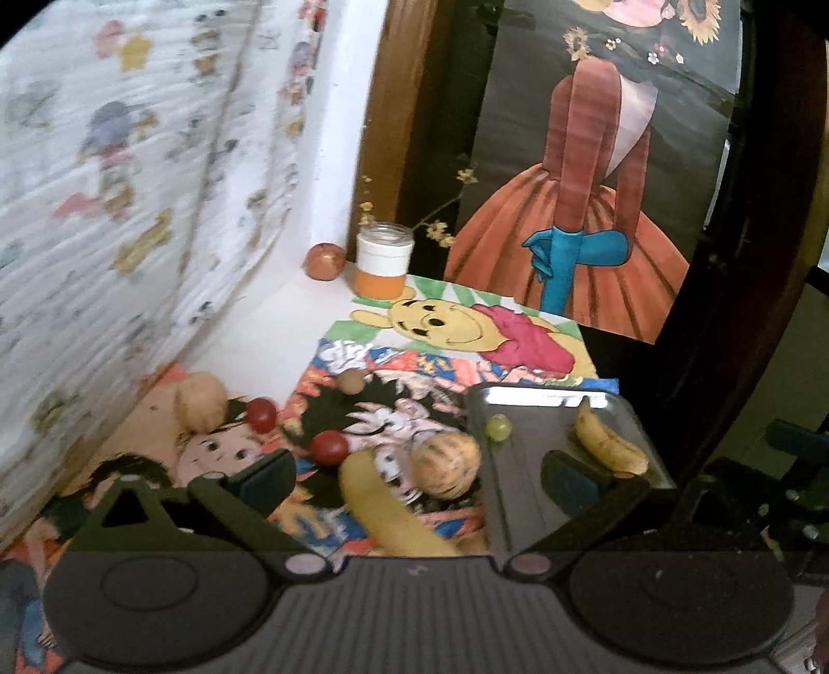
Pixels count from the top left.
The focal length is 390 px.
From the camera's view, to reach the large banana at pixel x=611, y=450, which way must the tan round fruit at pixel x=447, y=459 travel horizontally?
right
Is the tan round fruit at pixel x=447, y=459 over 2 centimeters wide?
yes
How must the metal tray at pixel x=522, y=513 translate in the camera frame (left/right, up/down, forward/back) to arrive where the tan round fruit at pixel x=447, y=459 is? Use centimeters.
6.6 to the left, 5.6 up, 2.0 back
